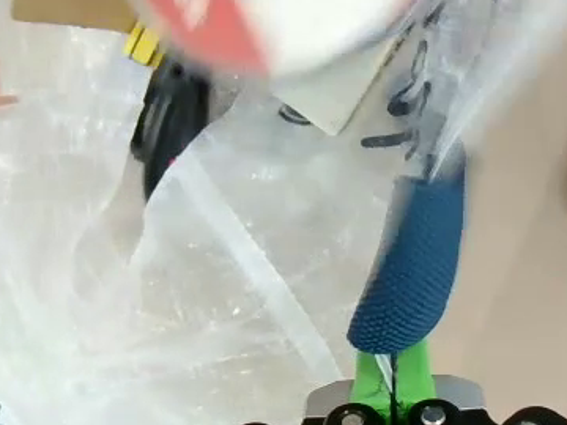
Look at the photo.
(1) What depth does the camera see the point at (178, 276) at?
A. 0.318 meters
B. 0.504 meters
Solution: A. 0.318 meters
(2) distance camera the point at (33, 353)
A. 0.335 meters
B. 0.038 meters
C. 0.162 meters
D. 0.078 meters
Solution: A. 0.335 meters
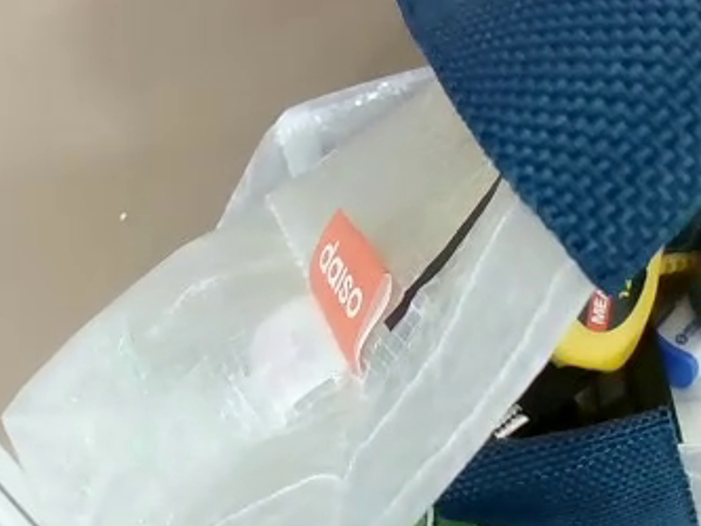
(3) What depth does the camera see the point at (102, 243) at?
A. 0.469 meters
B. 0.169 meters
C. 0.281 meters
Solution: C. 0.281 meters
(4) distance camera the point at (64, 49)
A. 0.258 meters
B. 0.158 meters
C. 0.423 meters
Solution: A. 0.258 meters
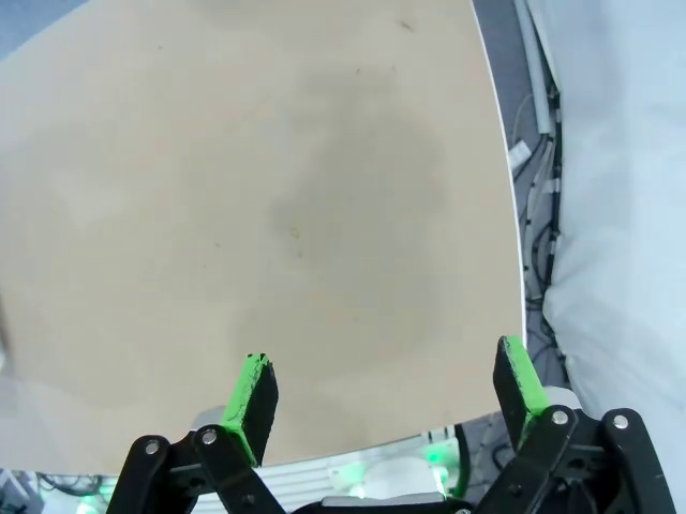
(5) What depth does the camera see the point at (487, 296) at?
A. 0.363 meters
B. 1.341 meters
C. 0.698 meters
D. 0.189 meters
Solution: A. 0.363 meters
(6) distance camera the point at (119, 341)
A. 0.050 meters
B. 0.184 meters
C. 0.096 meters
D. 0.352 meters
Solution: D. 0.352 meters
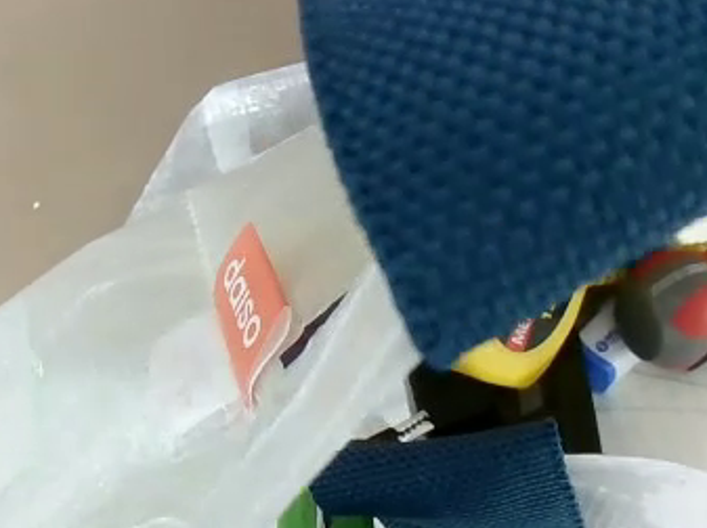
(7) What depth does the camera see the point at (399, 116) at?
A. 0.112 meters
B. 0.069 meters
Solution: B. 0.069 meters
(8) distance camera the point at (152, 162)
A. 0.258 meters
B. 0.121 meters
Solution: A. 0.258 meters
